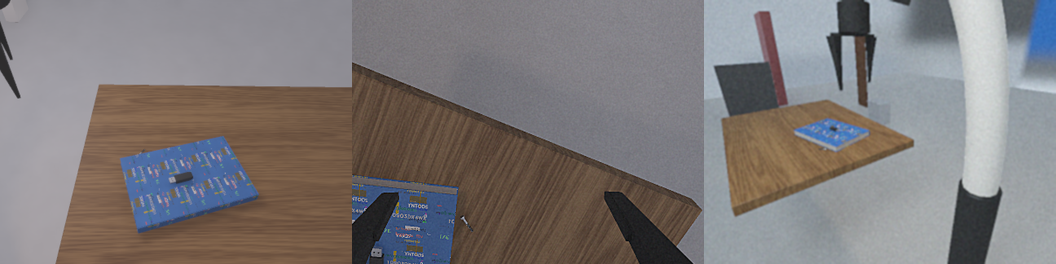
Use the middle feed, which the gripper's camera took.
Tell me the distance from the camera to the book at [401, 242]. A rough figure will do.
Approximately 44 cm.

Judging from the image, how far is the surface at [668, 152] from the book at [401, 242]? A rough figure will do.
Approximately 93 cm.

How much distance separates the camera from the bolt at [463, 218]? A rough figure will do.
Approximately 45 cm.

